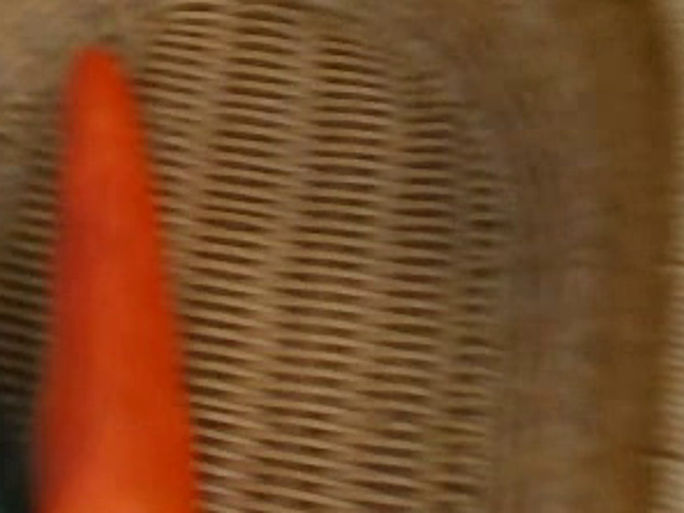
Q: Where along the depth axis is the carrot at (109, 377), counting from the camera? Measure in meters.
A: 0.367 m
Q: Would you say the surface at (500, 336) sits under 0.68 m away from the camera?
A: yes
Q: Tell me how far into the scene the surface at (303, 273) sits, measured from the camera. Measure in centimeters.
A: 40.9 cm
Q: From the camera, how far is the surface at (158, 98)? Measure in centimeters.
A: 43.5 cm
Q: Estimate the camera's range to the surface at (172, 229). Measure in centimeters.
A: 41.5 cm
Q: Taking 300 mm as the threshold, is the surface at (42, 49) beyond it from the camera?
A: yes
